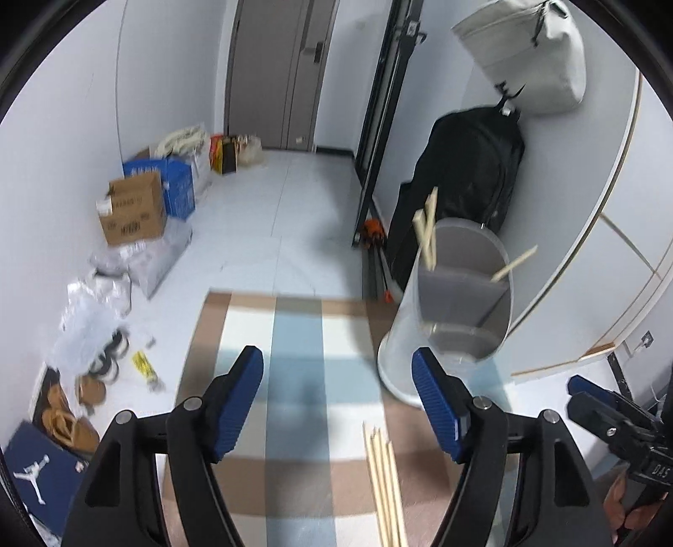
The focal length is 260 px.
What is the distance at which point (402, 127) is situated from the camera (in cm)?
103.5

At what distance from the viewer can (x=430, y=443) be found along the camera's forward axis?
238 millimetres

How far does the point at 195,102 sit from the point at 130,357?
70.45 inches

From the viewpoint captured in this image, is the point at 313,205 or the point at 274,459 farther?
the point at 313,205

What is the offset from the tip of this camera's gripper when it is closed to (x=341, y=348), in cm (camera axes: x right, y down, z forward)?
(0.8, 4.1, 18.7)

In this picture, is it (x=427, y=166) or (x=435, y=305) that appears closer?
(x=435, y=305)

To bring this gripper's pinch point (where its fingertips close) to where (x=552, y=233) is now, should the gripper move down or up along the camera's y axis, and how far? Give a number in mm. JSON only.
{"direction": "up", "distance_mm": 128}

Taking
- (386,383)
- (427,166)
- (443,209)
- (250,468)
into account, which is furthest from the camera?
(427,166)

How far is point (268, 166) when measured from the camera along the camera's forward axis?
70.70 inches

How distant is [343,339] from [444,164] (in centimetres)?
38.5

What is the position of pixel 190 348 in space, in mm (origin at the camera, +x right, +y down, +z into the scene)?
(-176, 73, 272)

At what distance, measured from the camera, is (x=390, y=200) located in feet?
3.942

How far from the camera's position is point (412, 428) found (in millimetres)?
250

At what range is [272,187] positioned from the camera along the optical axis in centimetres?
153.9

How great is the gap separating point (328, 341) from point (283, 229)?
3.273 ft

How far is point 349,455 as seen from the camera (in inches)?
8.76

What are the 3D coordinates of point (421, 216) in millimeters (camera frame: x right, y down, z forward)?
(70, -58, 198)

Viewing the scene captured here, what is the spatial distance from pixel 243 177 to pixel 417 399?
1755mm

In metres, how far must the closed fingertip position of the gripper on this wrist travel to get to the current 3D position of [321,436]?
0.157

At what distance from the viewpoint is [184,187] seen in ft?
3.408

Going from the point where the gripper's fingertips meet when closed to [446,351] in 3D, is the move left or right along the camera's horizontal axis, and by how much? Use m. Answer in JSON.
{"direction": "right", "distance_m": 0.100}

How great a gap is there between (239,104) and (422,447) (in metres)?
2.593

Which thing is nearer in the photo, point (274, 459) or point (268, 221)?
point (274, 459)

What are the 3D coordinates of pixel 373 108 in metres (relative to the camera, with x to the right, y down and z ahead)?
(0.303, -1.426, 1.699)

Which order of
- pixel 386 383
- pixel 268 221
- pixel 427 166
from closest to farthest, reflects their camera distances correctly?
pixel 386 383 < pixel 427 166 < pixel 268 221

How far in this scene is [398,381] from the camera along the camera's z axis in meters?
0.261

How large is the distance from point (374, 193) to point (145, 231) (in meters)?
1.213
